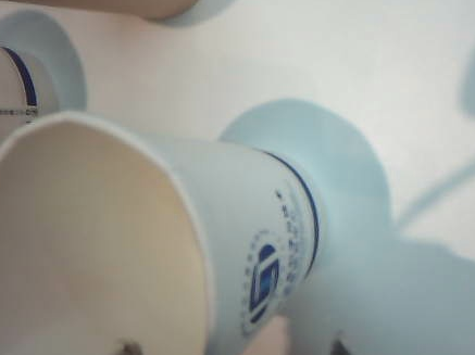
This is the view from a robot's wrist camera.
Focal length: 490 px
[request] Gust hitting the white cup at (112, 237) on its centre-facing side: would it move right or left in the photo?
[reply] Left.
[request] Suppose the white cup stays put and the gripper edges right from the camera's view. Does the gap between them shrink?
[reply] No.
